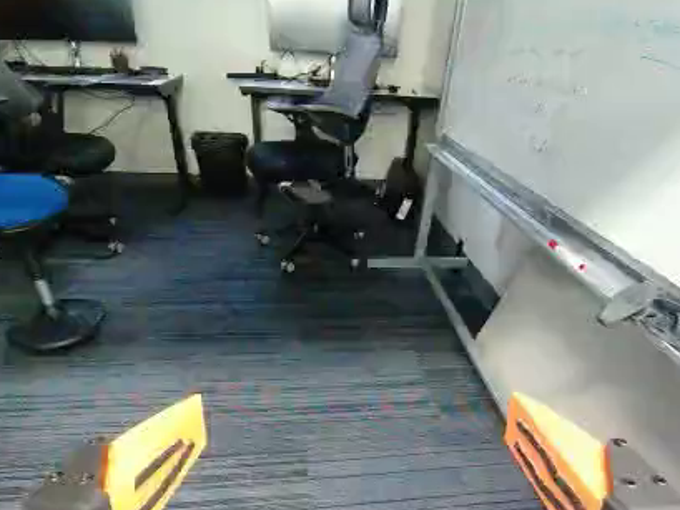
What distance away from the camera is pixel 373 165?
3.308 metres

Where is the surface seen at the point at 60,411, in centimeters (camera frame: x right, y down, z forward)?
(-89.2, 49.7, 121.3)

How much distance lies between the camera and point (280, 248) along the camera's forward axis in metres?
2.348

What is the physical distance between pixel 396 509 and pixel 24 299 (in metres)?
1.777

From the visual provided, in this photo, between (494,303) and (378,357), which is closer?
(378,357)

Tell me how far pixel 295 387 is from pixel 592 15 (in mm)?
1289

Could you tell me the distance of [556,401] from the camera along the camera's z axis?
1.119 m

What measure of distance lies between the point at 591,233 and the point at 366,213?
2.112m

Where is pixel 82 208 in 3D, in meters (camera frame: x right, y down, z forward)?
(-1.668, -0.287, 2.666)

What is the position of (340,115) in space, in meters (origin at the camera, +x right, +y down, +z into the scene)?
(-0.001, -0.577, 1.786)

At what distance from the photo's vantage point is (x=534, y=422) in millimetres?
144

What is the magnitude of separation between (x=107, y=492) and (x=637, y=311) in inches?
30.57

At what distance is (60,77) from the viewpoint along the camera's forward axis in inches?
97.19

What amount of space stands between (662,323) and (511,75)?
860 mm

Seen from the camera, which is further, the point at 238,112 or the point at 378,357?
the point at 238,112

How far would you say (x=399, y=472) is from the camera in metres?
1.077

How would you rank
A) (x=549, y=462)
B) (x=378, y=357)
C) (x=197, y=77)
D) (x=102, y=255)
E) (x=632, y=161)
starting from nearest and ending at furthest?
(x=549, y=462) < (x=632, y=161) < (x=378, y=357) < (x=102, y=255) < (x=197, y=77)

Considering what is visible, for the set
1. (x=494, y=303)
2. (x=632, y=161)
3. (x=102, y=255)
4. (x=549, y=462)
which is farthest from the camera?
(x=102, y=255)

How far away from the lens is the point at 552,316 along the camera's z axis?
1190 mm

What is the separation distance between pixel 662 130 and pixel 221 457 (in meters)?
1.287

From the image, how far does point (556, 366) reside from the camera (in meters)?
1.142

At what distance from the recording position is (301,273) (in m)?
2.094

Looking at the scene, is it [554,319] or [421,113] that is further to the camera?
[421,113]
